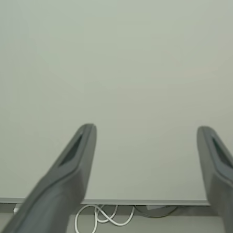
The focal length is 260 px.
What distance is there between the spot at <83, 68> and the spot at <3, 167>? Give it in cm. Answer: 44.8 centimetres
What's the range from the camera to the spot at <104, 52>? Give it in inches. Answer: 27.9 inches
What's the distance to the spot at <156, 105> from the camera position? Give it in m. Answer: 0.730 metres
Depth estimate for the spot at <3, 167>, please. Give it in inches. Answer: 35.6 inches
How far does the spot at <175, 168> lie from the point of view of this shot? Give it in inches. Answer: 30.9 inches
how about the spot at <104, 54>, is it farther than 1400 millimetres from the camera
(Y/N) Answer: N
